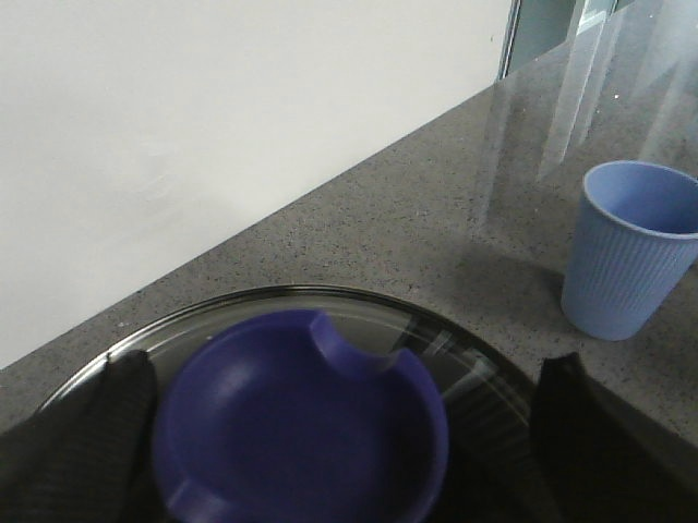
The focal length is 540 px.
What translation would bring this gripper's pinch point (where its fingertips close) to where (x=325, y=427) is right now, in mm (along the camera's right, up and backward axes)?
(-5, -10, -7)

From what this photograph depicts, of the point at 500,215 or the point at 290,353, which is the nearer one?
the point at 290,353

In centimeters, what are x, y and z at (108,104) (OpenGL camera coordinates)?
(-14.6, 8.2, -32.8)

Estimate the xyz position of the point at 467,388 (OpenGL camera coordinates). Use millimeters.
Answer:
(39, -49, -178)

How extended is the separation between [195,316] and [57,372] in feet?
0.656

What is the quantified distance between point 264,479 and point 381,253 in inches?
13.28

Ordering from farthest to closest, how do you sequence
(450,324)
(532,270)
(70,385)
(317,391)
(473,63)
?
(473,63)
(532,270)
(450,324)
(70,385)
(317,391)

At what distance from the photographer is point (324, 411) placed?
127 millimetres

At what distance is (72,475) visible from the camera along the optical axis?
7.4 cm

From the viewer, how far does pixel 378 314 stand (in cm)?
20.5

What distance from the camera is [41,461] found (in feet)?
0.221

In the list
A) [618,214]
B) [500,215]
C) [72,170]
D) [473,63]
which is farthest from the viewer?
[473,63]

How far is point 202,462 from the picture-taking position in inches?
4.43

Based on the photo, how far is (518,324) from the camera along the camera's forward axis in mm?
388

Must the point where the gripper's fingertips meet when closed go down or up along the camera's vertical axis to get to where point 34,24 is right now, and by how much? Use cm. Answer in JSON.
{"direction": "up", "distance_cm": 14.5}

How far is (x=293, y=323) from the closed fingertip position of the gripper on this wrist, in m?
0.026

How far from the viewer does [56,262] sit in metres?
0.350

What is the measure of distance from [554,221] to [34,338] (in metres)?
0.418

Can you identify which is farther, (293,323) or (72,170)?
(72,170)

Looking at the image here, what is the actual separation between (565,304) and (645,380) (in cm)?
7.0

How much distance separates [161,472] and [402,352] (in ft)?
0.191

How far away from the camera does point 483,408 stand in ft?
0.567

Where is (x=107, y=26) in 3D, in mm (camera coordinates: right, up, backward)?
(-138, 121, -309)

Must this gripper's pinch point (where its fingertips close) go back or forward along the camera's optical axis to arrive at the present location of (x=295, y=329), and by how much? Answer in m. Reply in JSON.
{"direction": "forward", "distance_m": 0.018}

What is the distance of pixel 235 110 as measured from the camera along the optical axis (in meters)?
0.399

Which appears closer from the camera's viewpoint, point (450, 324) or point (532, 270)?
point (450, 324)

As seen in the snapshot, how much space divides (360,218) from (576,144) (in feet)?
0.876
